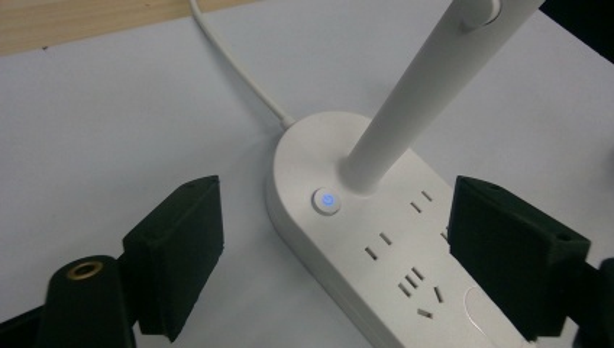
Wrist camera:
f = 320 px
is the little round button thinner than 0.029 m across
yep
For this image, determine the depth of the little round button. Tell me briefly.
0.171 m from the camera.
